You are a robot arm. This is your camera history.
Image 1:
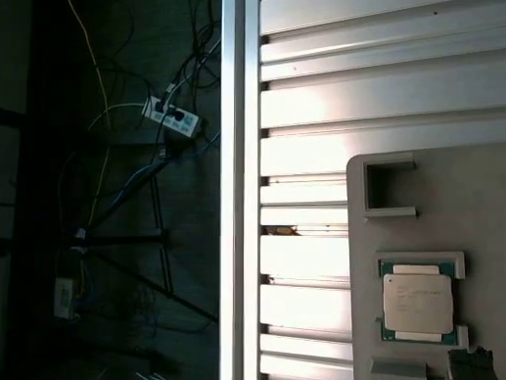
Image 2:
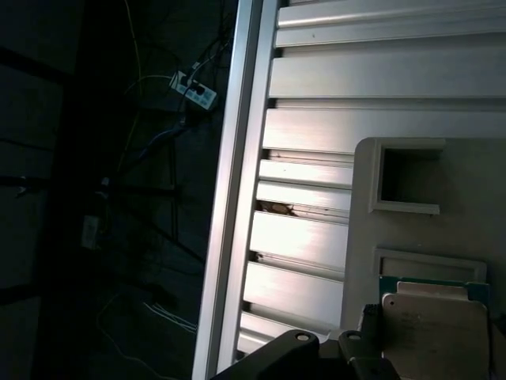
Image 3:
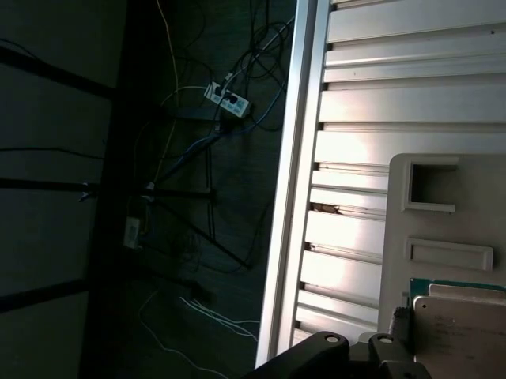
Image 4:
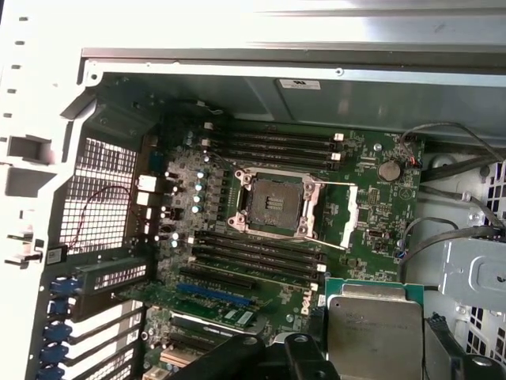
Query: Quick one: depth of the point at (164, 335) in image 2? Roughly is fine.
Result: 1.06 m
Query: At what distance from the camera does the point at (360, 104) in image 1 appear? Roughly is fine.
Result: 0.30 m
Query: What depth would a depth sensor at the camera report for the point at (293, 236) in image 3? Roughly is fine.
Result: 0.28 m
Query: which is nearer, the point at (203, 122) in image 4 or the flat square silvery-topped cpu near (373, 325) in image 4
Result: The flat square silvery-topped cpu near (373, 325) in image 4
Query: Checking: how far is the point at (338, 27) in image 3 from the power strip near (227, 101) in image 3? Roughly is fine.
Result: 0.83 m
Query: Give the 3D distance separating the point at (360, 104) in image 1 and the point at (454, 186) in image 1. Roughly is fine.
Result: 0.09 m
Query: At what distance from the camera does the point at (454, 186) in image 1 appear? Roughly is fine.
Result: 0.25 m
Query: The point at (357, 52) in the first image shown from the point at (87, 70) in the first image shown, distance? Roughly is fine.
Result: 1.45 m
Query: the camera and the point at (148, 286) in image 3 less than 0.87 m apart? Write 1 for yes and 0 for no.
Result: 0
